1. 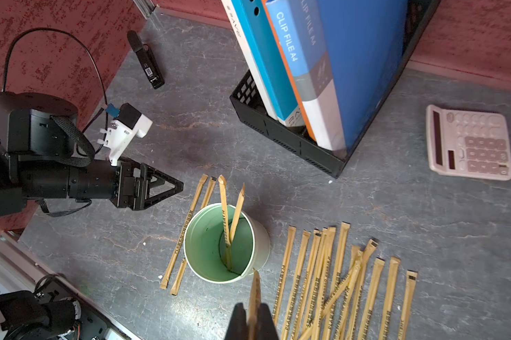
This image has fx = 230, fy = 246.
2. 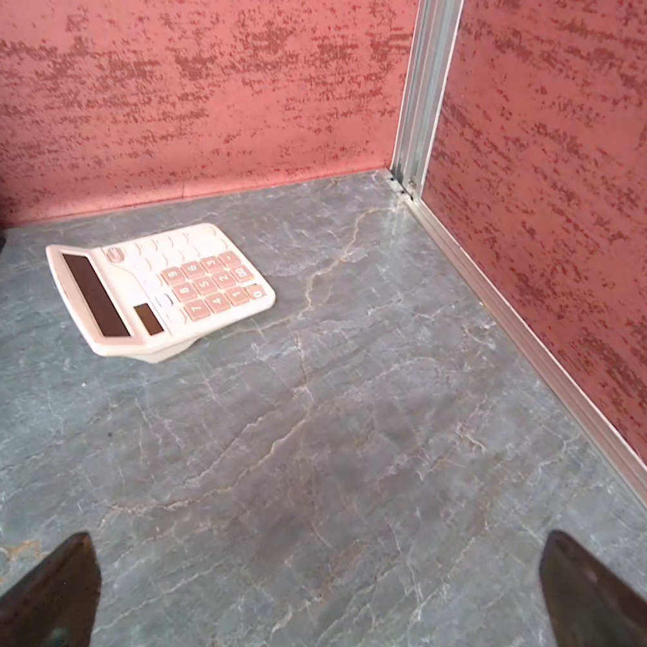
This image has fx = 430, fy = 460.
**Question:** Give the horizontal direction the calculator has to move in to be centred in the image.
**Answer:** right

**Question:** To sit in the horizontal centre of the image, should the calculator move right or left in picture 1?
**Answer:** left

